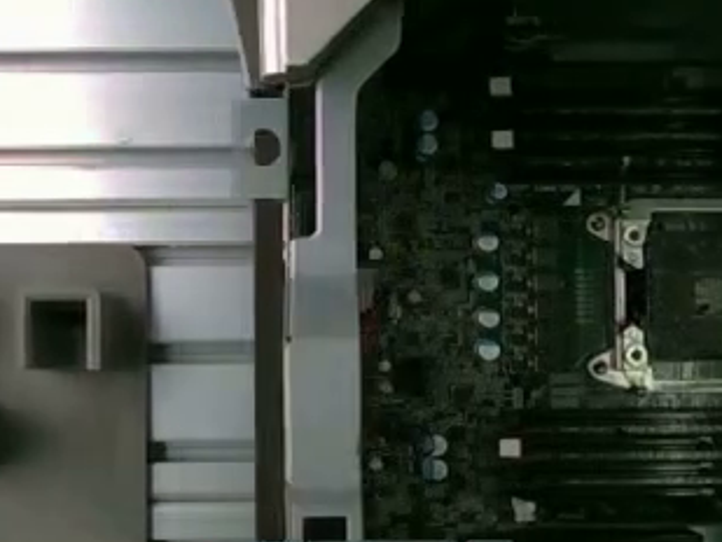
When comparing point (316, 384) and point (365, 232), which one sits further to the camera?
point (365, 232)

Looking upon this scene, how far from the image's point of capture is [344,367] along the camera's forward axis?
207mm

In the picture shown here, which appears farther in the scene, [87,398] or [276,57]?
[87,398]

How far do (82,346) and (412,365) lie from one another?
12.8cm

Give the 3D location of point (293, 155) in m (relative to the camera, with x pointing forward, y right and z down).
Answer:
(0.227, -0.017, -0.028)

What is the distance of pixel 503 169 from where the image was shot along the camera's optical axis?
1.201 feet

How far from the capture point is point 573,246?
0.367m

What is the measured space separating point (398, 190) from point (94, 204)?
0.124m

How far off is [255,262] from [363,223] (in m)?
0.044

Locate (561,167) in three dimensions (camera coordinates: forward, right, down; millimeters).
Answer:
(368, 78, -40)

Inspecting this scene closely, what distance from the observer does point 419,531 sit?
1.165ft

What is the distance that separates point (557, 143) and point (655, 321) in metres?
0.079

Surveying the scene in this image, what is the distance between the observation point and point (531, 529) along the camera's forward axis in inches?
13.89

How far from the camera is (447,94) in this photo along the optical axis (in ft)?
1.205

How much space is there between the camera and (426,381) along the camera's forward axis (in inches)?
14.15

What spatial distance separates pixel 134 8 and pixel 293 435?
9.56 inches

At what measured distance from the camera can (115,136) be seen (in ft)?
1.244

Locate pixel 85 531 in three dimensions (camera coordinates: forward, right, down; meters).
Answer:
(0.359, -0.110, 0.104)

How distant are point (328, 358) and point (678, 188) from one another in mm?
217

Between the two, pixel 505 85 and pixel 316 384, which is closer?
pixel 316 384

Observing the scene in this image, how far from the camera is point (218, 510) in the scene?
0.369 metres
